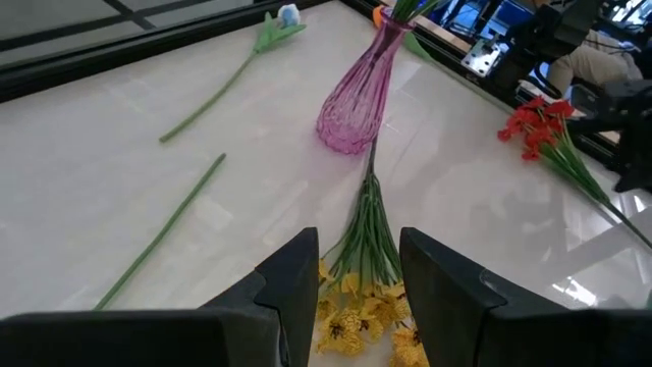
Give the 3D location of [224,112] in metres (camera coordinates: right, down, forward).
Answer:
(-0.111, -0.079, 0.350)

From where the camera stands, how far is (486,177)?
432mm

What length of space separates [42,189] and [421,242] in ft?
0.913

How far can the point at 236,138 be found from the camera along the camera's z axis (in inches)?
13.14

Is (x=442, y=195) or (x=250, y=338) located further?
(x=442, y=195)

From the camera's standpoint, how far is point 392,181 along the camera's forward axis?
0.368m

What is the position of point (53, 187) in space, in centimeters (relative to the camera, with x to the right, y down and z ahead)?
(-20.5, 0.0, 24.2)

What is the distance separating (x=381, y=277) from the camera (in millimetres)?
265

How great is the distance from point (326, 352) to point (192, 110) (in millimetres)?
261

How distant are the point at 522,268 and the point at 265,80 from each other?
1.197 ft

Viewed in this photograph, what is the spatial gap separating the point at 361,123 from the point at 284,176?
9.3 cm

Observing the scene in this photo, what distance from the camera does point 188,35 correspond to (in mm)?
398

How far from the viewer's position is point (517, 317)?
5.1 cm

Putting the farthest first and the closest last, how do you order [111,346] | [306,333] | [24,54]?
1. [24,54]
2. [306,333]
3. [111,346]

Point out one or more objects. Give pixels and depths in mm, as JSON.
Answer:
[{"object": "loose green stem", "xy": [166, 228], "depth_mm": 250}]

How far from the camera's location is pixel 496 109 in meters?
0.572

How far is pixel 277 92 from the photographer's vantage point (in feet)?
1.317

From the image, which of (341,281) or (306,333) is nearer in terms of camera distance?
(306,333)
